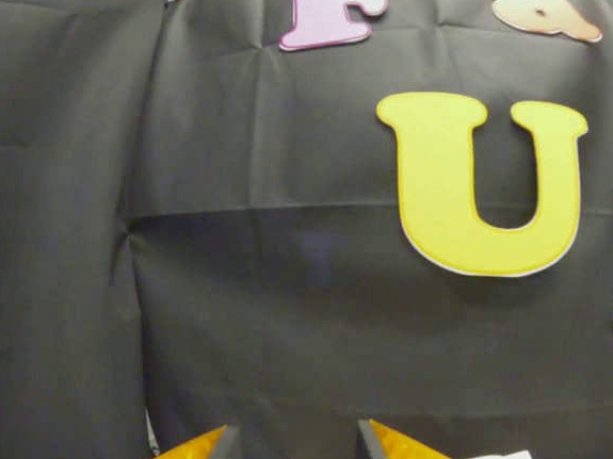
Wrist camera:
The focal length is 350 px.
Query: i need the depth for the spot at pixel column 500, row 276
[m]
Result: About 0.471 m
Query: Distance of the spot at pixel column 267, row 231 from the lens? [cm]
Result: About 61.0 cm
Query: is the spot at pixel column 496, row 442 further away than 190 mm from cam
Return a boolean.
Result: True
